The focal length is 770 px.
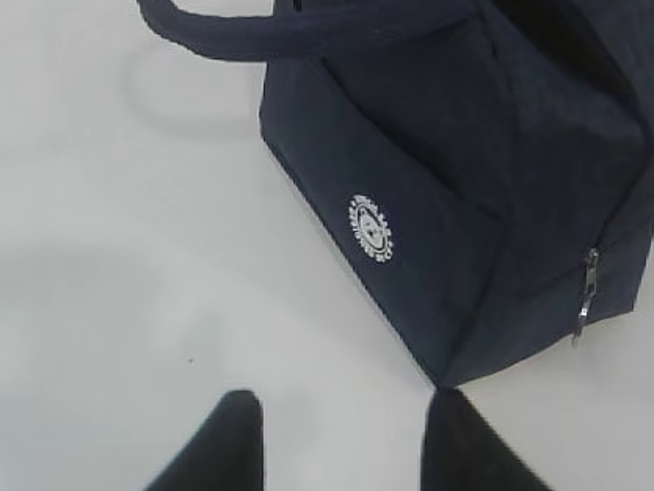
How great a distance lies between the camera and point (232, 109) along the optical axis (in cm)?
43.8

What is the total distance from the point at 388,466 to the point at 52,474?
0.133 metres

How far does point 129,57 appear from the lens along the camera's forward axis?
461 mm

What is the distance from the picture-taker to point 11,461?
12.15 inches

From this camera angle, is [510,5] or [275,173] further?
[275,173]

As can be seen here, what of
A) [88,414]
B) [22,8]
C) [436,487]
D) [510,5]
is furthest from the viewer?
[22,8]

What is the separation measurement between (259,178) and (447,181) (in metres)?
0.166

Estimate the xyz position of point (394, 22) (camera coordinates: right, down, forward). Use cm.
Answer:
(2.0, -6.6, 22.7)

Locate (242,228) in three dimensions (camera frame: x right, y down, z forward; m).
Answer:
(-0.043, -0.009, 0.386)

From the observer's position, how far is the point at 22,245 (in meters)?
0.374

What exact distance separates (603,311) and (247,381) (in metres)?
0.156

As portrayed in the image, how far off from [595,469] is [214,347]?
0.169 m

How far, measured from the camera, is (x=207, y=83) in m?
0.450

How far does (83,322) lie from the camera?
1.145 feet

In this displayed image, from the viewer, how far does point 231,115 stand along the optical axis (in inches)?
17.13

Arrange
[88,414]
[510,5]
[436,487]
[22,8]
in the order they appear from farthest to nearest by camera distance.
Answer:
[22,8]
[88,414]
[510,5]
[436,487]

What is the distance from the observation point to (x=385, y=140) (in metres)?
0.282

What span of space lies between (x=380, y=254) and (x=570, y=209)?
0.094 meters

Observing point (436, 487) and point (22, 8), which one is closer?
point (436, 487)

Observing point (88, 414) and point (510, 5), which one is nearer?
point (510, 5)

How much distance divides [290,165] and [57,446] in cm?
16.4

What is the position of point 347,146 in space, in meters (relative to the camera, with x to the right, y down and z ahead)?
(0.008, -0.040, 0.310)

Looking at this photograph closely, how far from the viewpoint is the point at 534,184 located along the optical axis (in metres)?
0.235
